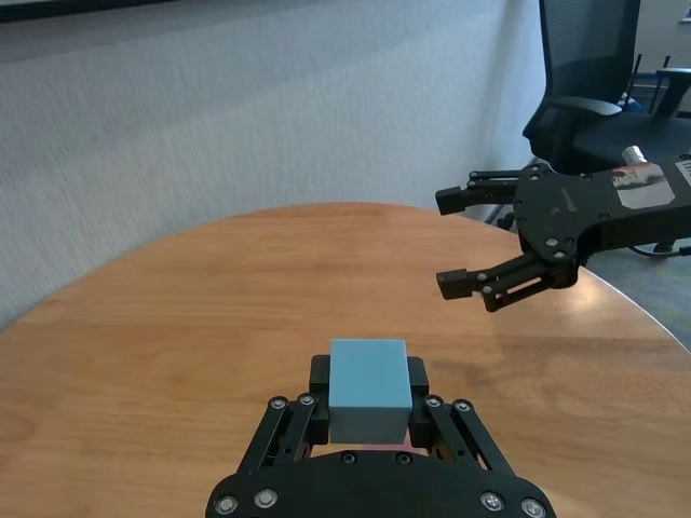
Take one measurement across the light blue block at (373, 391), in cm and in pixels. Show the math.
Physical span ≈ 2.9 cm
Edge pixels: (329, 391), (409, 391)
Span in the image = 409 − 329 = 80 px
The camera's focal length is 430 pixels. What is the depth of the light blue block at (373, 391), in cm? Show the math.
Depth = focal length × physical span / span in the image = 430 × 2.9 / 80 = 15.6 cm
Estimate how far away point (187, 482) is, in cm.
26.3
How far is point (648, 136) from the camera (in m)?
1.481
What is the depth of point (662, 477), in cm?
24.5
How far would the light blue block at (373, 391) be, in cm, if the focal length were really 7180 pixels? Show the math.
Depth = focal length × physical span / span in the image = 7180 × 2.9 / 80 = 260.3 cm
